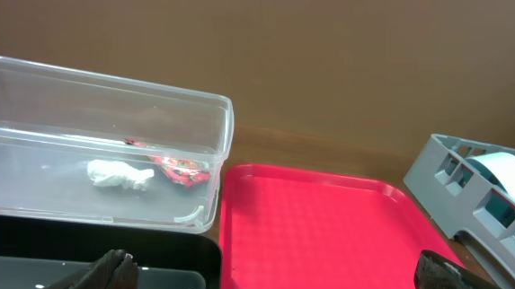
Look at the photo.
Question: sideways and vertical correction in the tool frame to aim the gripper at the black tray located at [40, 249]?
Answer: left 8.1 in / down 4.2 in

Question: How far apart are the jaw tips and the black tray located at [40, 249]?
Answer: approx 10.3 in

